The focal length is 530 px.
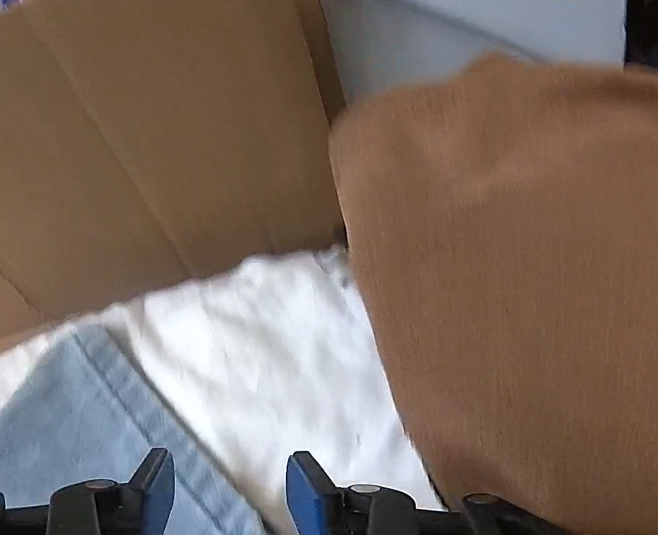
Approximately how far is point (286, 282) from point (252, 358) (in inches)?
1.90

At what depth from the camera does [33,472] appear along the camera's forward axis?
10.32 inches

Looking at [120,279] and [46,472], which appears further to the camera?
[120,279]

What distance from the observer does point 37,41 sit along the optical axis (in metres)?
0.209

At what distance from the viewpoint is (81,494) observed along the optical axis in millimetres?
81

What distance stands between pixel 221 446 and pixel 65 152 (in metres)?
0.176

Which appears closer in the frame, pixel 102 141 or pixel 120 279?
pixel 102 141

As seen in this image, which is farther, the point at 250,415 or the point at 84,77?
the point at 250,415

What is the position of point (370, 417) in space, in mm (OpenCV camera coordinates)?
(22, 75, 264)

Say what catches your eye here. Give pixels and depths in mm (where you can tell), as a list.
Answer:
- brown garment [609, 314]
- trouser leg [207, 534]: 230 mm

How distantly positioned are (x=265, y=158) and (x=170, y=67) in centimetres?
7.0

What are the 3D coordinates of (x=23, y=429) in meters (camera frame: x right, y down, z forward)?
(-0.183, 0.096, 0.276)

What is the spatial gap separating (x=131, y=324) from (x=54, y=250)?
67 millimetres

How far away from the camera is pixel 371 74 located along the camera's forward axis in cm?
28.6

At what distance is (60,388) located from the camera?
0.294 metres

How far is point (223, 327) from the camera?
305 mm

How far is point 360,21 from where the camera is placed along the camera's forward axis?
10.54 inches

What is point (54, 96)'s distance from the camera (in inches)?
9.10
